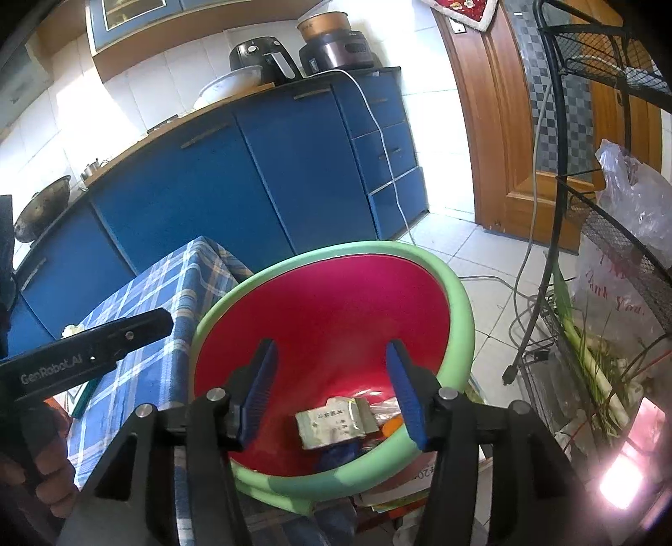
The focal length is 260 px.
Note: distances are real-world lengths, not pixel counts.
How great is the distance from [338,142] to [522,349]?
870 millimetres

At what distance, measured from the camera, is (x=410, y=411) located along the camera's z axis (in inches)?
3.07

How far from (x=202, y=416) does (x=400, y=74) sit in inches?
51.09

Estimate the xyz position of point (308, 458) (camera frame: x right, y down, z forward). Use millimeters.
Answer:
(-30, 219, 256)

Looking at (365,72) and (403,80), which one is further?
(403,80)

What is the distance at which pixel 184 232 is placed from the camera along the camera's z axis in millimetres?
628

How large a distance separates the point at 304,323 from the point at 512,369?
56.6 cm

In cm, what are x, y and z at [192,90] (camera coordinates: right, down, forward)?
(-64.8, -86.3, 82.4)

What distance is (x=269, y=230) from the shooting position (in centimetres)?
80.1

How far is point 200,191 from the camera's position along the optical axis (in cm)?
62.0

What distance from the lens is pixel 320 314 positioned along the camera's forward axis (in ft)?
1.048

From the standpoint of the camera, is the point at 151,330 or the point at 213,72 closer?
the point at 151,330

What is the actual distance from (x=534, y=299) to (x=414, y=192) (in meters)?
0.765

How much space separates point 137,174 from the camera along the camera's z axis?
1.590 ft

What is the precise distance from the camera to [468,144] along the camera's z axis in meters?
0.836

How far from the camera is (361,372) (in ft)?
1.183

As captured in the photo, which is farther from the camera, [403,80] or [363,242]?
[403,80]
